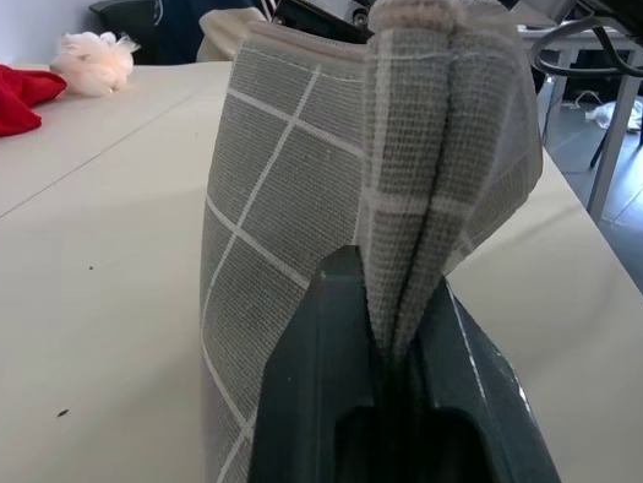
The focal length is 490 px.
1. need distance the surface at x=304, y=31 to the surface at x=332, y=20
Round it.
1 cm
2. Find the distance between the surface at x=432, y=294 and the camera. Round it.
7 cm
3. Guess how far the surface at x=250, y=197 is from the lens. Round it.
14 cm
